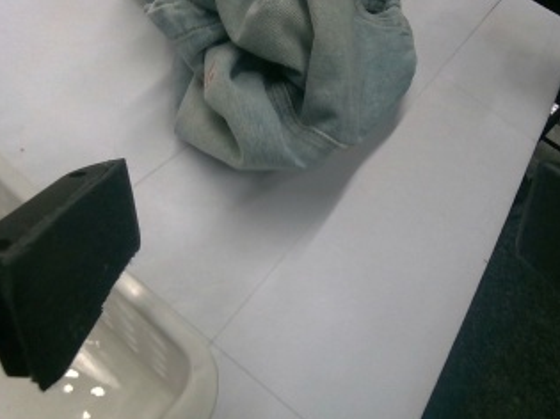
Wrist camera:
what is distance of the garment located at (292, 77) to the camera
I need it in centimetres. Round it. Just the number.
20

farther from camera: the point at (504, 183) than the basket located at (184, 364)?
yes

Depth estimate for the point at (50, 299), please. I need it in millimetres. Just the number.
63

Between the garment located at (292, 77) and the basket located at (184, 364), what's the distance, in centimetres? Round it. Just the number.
15

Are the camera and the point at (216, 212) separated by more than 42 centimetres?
no

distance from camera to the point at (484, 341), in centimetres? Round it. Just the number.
22

